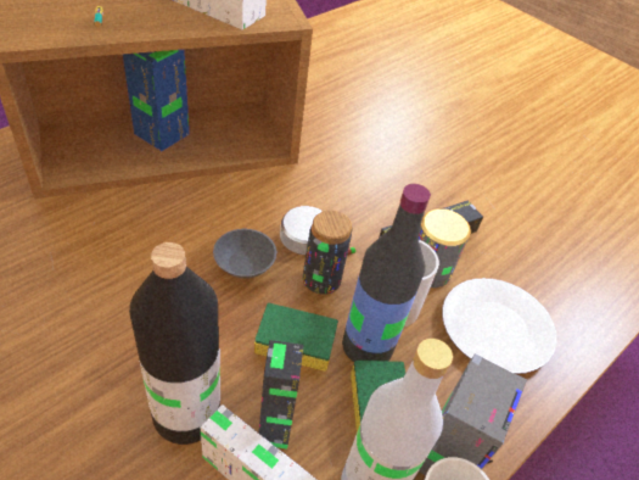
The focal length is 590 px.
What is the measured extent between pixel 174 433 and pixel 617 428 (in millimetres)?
1578

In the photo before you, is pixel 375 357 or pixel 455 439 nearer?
pixel 455 439

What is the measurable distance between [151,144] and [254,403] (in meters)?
0.54

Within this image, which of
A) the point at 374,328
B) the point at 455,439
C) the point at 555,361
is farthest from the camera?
the point at 555,361

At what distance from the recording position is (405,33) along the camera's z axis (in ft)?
4.95

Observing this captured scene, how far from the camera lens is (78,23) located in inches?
34.08

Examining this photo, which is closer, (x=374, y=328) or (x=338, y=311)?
(x=374, y=328)

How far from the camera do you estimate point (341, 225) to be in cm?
84.0

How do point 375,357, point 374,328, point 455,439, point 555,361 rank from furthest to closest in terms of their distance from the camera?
point 555,361 > point 375,357 > point 374,328 > point 455,439

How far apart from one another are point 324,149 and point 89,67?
0.45 meters

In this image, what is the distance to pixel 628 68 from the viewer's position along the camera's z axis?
59.30 inches

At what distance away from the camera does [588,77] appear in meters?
1.46

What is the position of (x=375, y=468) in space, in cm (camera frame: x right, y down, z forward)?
(5.8, 23.6, 61.2)

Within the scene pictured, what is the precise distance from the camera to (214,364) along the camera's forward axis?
64.5cm

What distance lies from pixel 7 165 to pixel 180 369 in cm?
65.0

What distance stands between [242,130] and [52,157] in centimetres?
34.6

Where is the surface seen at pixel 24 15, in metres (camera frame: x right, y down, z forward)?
(-0.432, -0.329, 0.866)

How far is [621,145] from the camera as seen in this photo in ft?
4.20

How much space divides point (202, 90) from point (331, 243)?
1.635 ft

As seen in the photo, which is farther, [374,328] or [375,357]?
[375,357]

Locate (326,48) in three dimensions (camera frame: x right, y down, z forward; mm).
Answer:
(17, -453, 1420)

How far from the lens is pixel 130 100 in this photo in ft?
3.43

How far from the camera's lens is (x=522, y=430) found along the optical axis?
2.629 feet
